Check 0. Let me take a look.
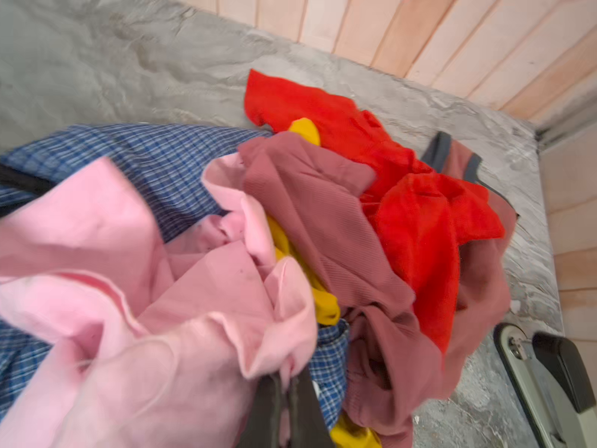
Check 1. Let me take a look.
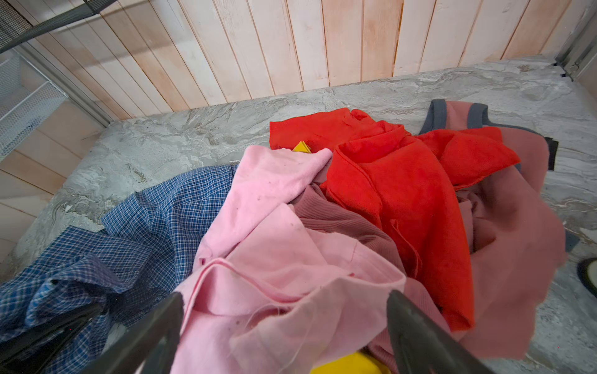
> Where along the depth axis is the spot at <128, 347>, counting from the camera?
~0.064 m
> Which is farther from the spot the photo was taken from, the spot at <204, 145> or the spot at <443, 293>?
The spot at <204, 145>
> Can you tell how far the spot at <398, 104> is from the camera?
~0.395 m
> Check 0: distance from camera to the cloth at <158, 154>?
~0.184 m
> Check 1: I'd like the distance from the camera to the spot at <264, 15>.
~0.416 m
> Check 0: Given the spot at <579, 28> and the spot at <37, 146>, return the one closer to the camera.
The spot at <37, 146>
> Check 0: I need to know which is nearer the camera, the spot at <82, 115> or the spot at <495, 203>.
The spot at <82, 115>
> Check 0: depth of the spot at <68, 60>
~0.318 m
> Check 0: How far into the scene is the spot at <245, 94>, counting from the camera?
~0.357 m
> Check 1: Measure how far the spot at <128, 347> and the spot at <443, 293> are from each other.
~0.215 m
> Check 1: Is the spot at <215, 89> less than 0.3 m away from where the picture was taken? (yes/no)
No
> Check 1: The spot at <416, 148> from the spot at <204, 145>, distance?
~0.430 m
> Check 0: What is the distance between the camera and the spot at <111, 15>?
~0.355 m
